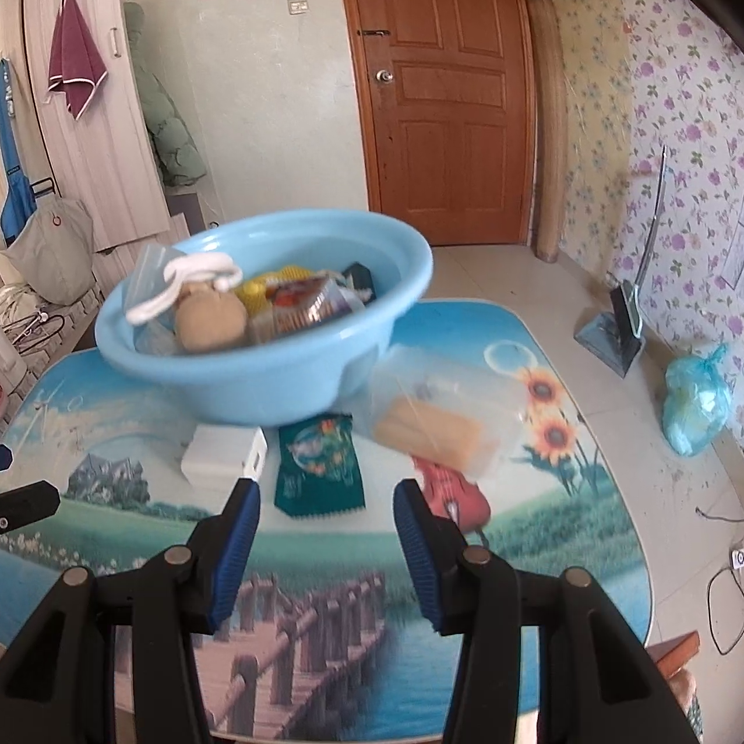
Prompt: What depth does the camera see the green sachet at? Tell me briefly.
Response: Depth: 8.4 inches.

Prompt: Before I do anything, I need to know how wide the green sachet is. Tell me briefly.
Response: Something like 2.0 inches.

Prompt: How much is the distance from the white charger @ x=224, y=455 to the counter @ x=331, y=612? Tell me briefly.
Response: Around 4.4 inches, point to point.

